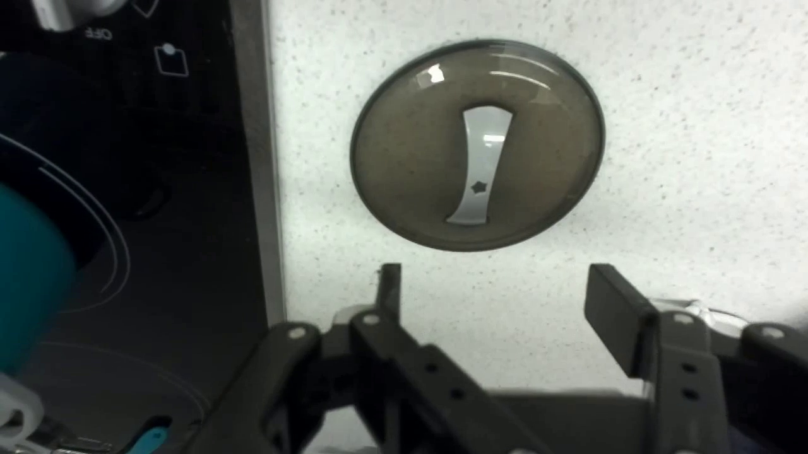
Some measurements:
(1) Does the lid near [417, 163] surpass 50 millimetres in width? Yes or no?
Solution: Yes.
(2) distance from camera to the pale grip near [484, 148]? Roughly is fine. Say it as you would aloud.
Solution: One hundred eighty-eight millimetres.
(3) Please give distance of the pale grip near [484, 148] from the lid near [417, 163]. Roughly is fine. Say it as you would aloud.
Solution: Thirty millimetres.
